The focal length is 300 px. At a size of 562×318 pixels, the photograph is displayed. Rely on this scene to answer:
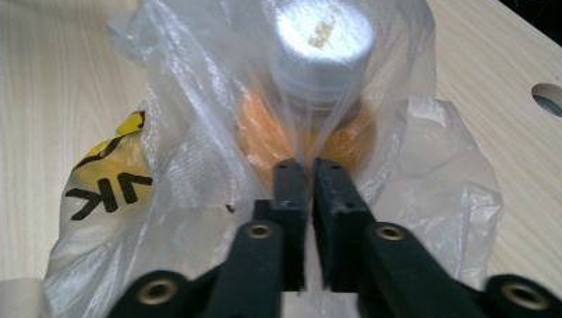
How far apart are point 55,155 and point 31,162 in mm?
17

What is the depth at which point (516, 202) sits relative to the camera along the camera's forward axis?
256mm

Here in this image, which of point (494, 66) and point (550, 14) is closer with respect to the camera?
point (494, 66)

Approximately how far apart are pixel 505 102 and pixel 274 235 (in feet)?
1.153

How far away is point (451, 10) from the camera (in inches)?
15.82

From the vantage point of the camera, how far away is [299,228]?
75 mm

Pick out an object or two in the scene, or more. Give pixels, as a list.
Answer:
- white cap (322, 35)
- bag film (190, 98)

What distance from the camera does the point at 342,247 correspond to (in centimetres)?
7.5

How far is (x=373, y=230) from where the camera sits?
0.231ft

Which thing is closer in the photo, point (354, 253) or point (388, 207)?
point (354, 253)

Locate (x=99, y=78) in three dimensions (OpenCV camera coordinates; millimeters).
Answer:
(-176, -78, 290)

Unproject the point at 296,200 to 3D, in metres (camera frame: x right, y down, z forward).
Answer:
(0.004, 0.011, 0.079)

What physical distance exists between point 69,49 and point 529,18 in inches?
69.09

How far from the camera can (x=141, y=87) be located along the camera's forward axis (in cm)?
28.8

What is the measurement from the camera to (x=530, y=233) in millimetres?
242

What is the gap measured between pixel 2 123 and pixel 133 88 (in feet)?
0.361

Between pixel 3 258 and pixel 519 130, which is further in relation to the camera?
pixel 519 130

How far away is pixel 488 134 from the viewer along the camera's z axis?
0.962 feet
